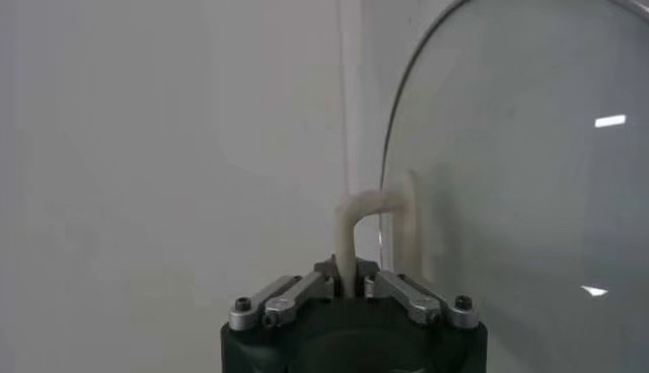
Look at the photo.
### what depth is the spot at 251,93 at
20.7 inches from the camera.

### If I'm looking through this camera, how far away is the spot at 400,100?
Somewhere near 11.9 inches.

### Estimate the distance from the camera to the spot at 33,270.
Its depth is about 18.1 inches.

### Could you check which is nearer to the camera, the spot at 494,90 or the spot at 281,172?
Pretty sure it's the spot at 494,90.

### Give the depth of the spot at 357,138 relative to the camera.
Maybe 18.8 inches.

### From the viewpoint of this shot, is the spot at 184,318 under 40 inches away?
yep

